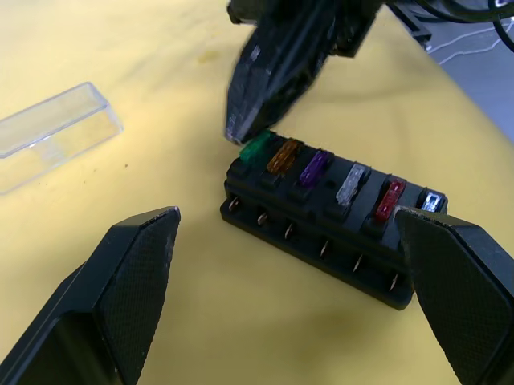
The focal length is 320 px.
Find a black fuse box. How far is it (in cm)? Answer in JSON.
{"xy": [347, 244], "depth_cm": 12.8}
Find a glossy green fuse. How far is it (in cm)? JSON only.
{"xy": [255, 146], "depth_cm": 14.9}
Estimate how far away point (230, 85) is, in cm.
12.5
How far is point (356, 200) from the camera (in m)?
0.133
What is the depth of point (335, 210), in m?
0.128
